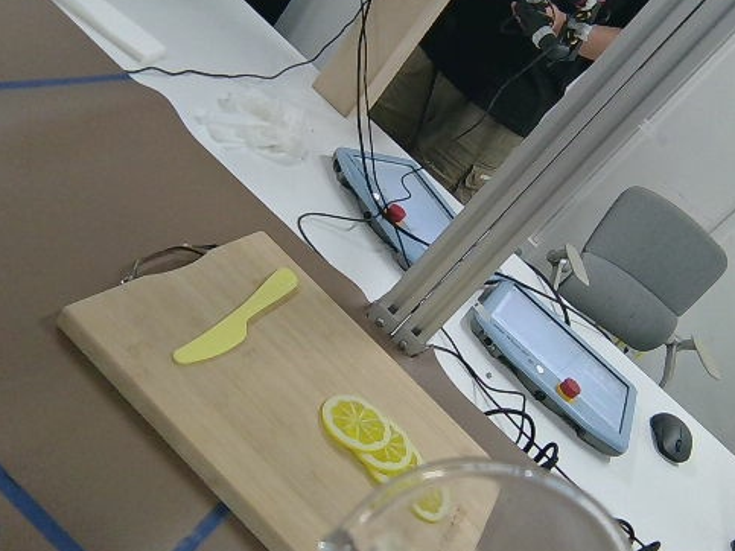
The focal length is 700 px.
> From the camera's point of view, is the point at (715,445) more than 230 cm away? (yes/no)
No.
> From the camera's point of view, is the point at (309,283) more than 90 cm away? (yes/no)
No.
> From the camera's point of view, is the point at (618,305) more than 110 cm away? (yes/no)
Yes.
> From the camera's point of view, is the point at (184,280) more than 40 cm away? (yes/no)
Yes.
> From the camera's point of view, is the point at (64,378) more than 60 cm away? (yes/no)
No.
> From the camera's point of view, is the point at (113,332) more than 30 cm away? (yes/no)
Yes.
